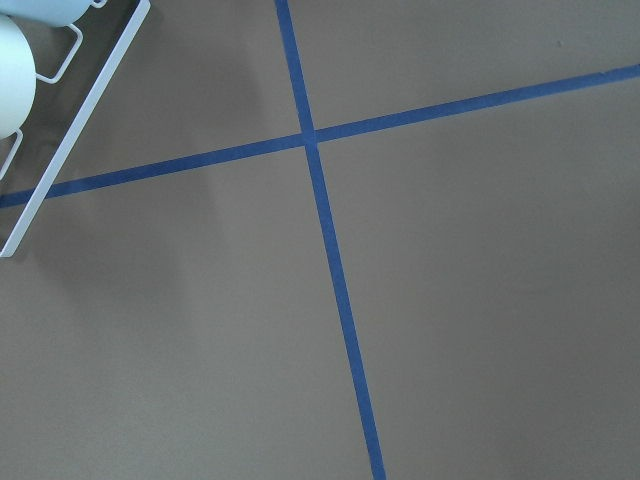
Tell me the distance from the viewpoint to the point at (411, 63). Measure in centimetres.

36.0

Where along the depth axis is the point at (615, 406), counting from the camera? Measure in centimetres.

36.5

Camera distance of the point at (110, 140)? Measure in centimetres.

36.2

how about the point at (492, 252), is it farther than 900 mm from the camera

nope

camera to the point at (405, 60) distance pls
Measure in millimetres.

360

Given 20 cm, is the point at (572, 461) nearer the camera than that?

nope

